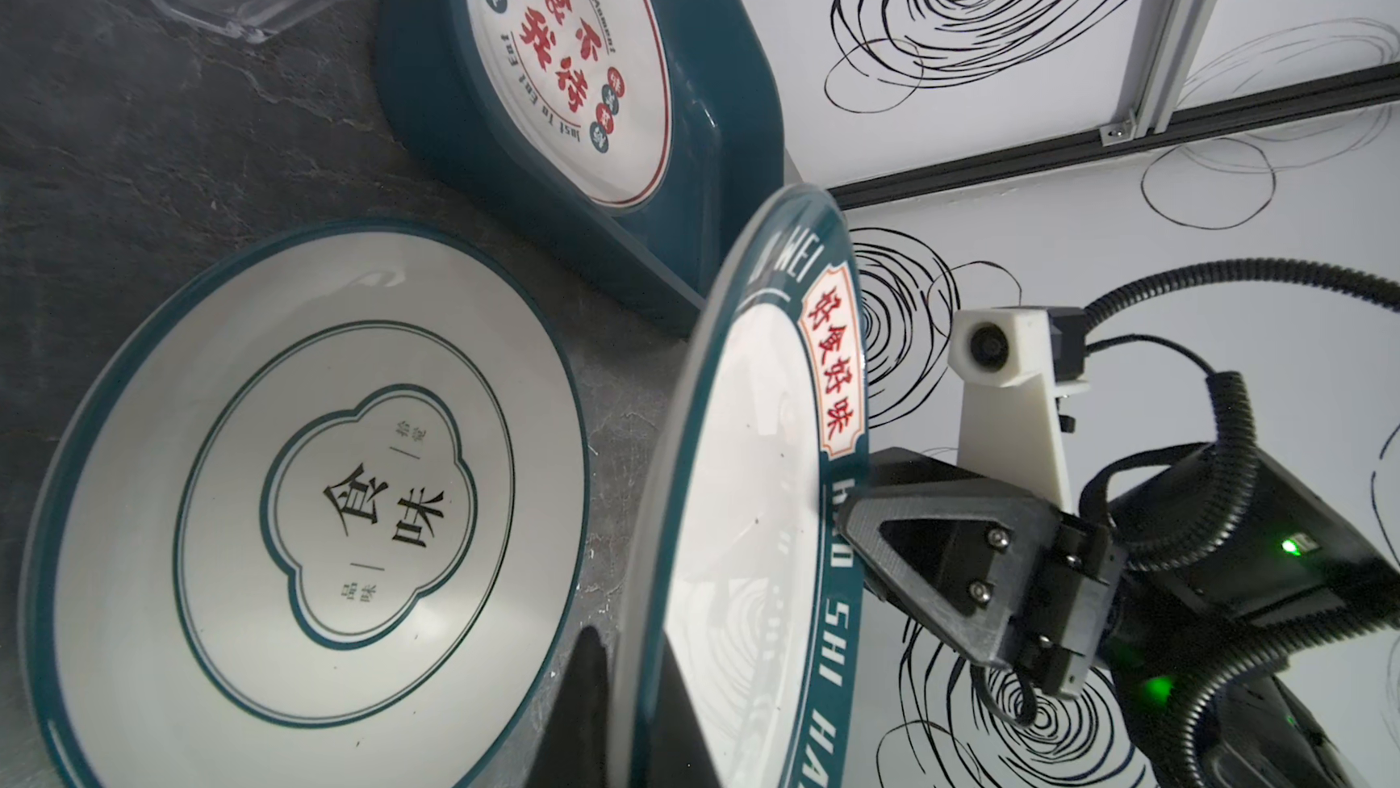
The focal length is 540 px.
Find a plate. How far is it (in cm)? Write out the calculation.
Location: (308, 525)
Edge pixels: (34, 516), (585, 520)
Size in the image = sqrt((585 - 34)^2 + (520 - 516)^2) = 551 px
True size ≈ 19.7 cm
Depth = focal length * true size / size in the image = 540 * 19.7 / 551 = 19.3 cm
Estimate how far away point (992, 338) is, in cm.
24.2
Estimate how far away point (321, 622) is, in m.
0.182
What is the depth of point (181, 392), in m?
0.151
